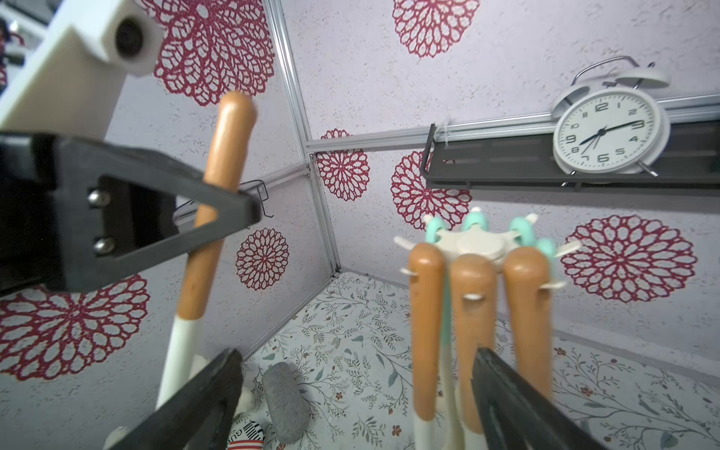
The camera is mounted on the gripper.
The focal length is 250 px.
Prompt: The brown handle at pixel (x=526, y=269) closer than 20 cm to the fingertips?
Response: yes

Prompt: The wooden handle at pixel (x=426, y=264) closer than 4 cm to the fingertips?
Response: no

